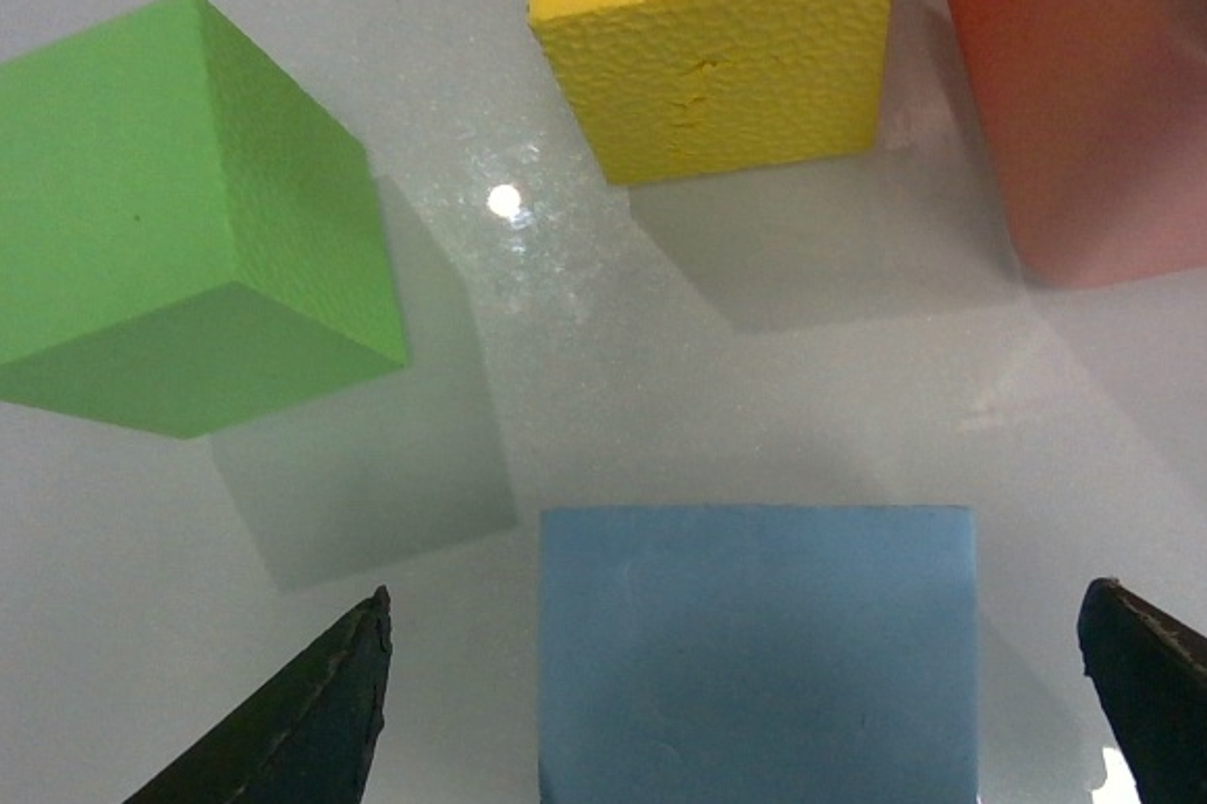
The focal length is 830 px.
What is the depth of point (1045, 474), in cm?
17.2
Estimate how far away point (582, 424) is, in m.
0.194
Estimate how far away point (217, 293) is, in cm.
14.2
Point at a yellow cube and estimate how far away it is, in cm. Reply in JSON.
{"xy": [711, 40], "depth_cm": 14.2}
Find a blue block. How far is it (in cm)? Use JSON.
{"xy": [759, 672], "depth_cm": 10.5}
